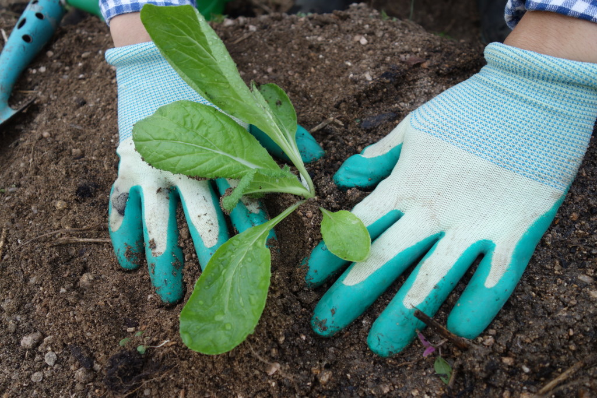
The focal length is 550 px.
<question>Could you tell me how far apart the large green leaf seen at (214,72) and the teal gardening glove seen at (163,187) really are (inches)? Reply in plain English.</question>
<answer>The distance of the large green leaf seen at (214,72) from the teal gardening glove seen at (163,187) is about 4 inches.</answer>
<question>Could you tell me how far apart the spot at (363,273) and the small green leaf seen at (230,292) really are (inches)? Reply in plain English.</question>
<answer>The distance of the spot at (363,273) from the small green leaf seen at (230,292) is about 3 inches.</answer>
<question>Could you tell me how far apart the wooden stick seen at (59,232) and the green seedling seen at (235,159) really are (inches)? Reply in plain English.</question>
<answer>The distance of the wooden stick seen at (59,232) from the green seedling seen at (235,159) is about 6 inches.</answer>
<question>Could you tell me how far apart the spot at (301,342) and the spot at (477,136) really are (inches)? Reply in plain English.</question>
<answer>The distance of the spot at (301,342) from the spot at (477,136) is about 7 inches.</answer>
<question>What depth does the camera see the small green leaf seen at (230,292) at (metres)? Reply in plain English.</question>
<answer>The estimated depth of the small green leaf seen at (230,292) from the camera is 0.33 metres.</answer>
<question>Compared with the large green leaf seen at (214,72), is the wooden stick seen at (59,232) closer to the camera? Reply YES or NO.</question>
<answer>NO</answer>
